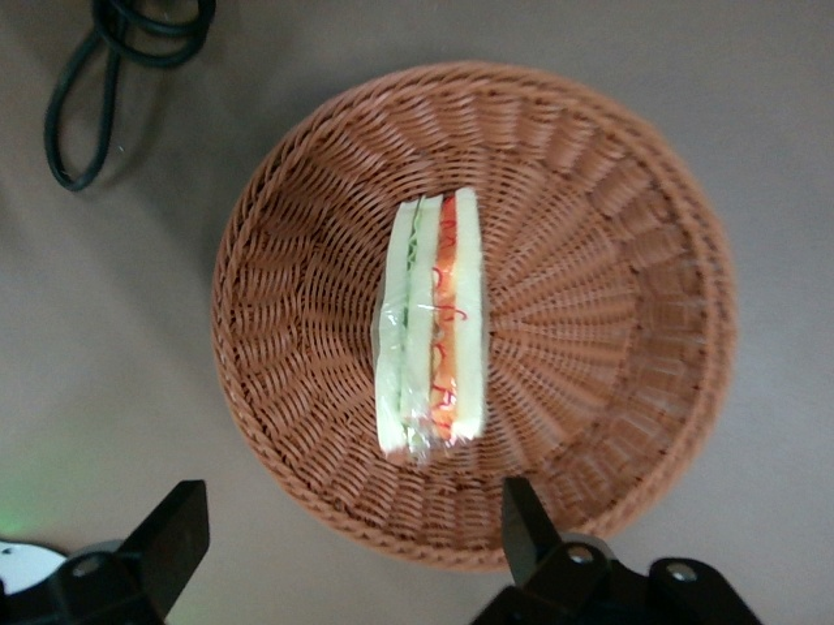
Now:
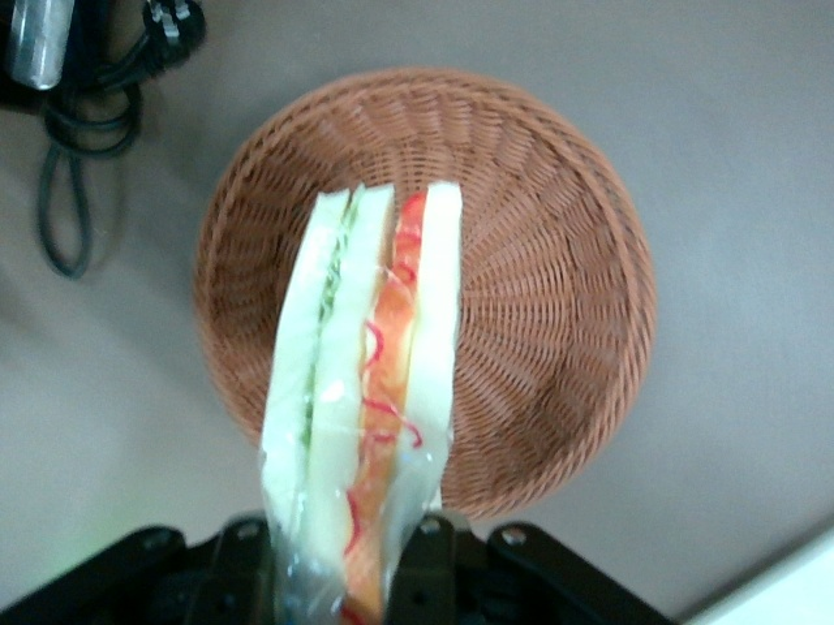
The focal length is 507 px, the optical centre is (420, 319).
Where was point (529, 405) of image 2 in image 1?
[548, 457]
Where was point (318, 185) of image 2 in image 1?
[390, 168]
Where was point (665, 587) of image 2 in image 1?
out of view
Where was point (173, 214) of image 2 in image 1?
[213, 151]
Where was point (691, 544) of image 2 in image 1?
out of view
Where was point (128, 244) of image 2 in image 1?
[150, 169]
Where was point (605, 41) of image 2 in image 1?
[736, 103]
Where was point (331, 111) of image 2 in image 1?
[440, 93]
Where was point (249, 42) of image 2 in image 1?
out of view
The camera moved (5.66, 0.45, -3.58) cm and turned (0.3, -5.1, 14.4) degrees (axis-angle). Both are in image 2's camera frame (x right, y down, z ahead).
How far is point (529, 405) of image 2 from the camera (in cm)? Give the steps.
Match in image 1: (548, 457)
Lens distortion: small
With the camera's turn undone = (548, 457) rotated by (-0.3, 5.1, -14.4) degrees = (629, 421)
Disparity in x = 629 − 529 = 100 px
Pixels from centre = 629 − 420 = 209 px
Depth = (focal length × move right − pixels from centre × move ahead) / disparity = (507 × 5.66 − 209 × (-3.58)) / 100 = (2869.62 − (-748.22)) / 100 = 3617.84 / 100 = 36.2 cm
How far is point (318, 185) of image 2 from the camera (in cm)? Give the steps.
Match in image 1: (390, 168)
Lens distortion: small
With the camera's turn undone = (390, 168) rotated by (-0.3, 5.1, -14.4) degrees = (399, 178)
Disparity in x = 399 − 318 = 81 px
Pixels from centre = 399 − 420 = -21 px
Depth = (focal length × move right − pixels from centre × move ahead) / disparity = (507 × 5.66 − (-21) × (-3.58)) / 81 = (2869.62 − 75.18) / 81 = 2794.44 / 81 = 34.5 cm
